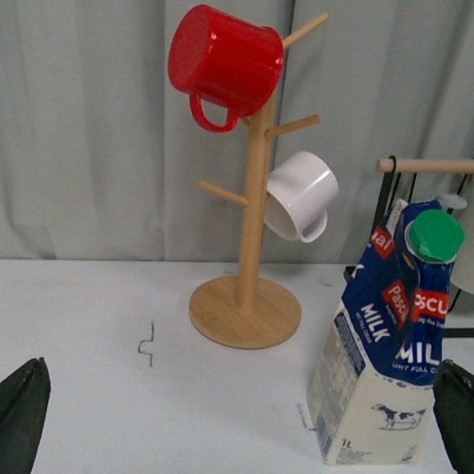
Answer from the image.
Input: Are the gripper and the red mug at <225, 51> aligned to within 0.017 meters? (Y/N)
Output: N
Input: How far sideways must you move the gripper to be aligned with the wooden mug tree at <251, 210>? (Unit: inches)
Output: About 2.0 inches to the right.
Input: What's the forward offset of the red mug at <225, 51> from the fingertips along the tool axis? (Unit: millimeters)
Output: About 293 millimeters.
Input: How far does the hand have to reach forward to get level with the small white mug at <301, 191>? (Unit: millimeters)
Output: About 351 millimeters.
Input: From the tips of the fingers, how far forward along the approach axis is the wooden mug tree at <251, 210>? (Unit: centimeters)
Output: Around 34.2 centimeters forward.
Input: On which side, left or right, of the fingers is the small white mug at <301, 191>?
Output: I'd say right.
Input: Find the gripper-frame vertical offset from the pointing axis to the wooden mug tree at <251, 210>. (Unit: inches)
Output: In the gripper's frame, the vertical correction needed to align with the wooden mug tree at <251, 210> is 4.5 inches down.
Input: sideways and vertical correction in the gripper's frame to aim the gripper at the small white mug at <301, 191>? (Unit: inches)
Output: Move 3.9 inches to the right and 3.8 inches down.
